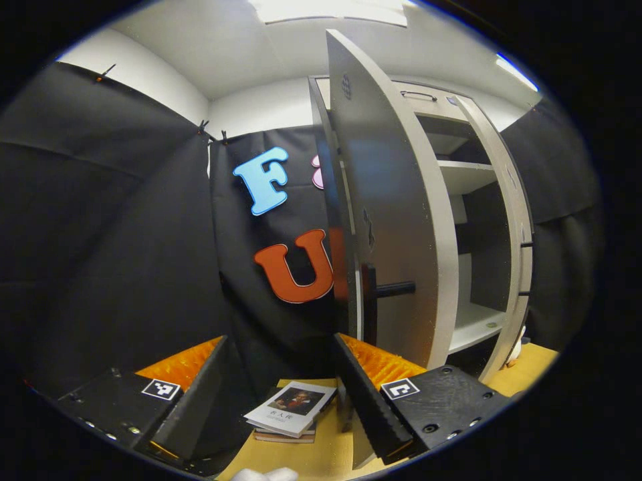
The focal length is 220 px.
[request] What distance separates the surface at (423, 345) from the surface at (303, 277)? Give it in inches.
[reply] Straight line: 33.8 inches.
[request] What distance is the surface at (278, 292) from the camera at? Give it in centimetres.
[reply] It's about 94.9 centimetres away.
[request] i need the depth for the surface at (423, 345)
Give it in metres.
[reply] Maybe 0.117 metres.
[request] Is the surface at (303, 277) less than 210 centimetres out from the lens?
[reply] yes
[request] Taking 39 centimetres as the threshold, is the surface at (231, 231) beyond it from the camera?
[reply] yes
